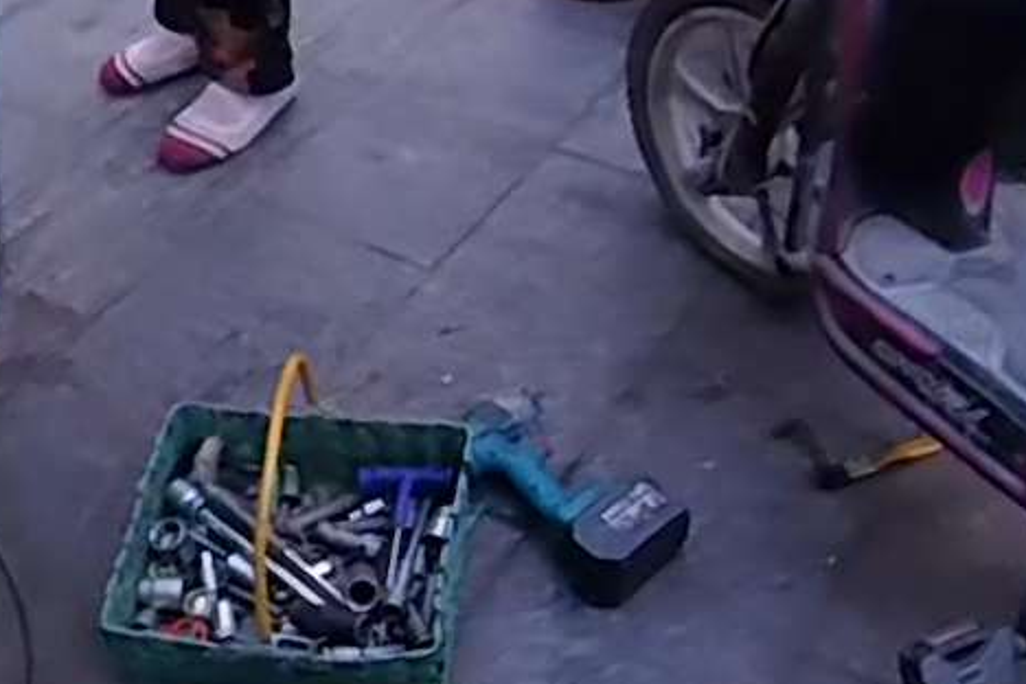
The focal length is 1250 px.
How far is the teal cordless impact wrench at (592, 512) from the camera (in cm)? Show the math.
Opposite edges: (481, 402), (655, 575)
True size across the view ≈ 25.0 cm
Size in the image = √((655 − 481)² + (575 − 402)²) = 245 px
Distance = focal length × true size / size in the image = 1250 × 25.0 / 245 = 127.6 cm
